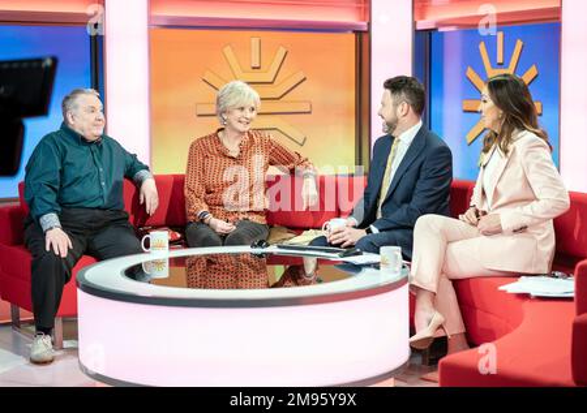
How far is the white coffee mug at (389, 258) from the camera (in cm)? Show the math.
Opposite edges: (391, 245), (391, 273)
Actual size ≈ 9.8 cm
Apparent size = 273 − 245 = 28 px
Focal length ≈ 870 px
Distance = focal length × actual size ÷ apparent size = 870 × 9.8 ÷ 28 = 304.5 cm
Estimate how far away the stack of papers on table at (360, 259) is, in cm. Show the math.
Opposite edges: (340, 260), (380, 260)
Actual size ≈ 16.1 cm
Apparent size = 380 − 340 = 40 px
Distance = focal length × actual size ÷ apparent size = 870 × 16.1 ÷ 40 = 350.2 cm
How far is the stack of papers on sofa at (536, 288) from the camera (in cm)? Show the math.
Opposite edges: (499, 287), (575, 286)
Actual size ≈ 30.8 cm
Apparent size = √((575 − 499)² + (287 − 286)²) = 76 px
Distance = focal length × actual size ÷ apparent size = 870 × 30.8 ÷ 76 = 352.6 cm
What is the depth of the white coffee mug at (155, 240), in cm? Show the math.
Opposite edges: (141, 241), (169, 241)
Actual size ≈ 12.2 cm
Apparent size = 169 − 141 = 28 px
Distance = focal length × actual size ÷ apparent size = 870 × 12.2 ÷ 28 = 379.1 cm
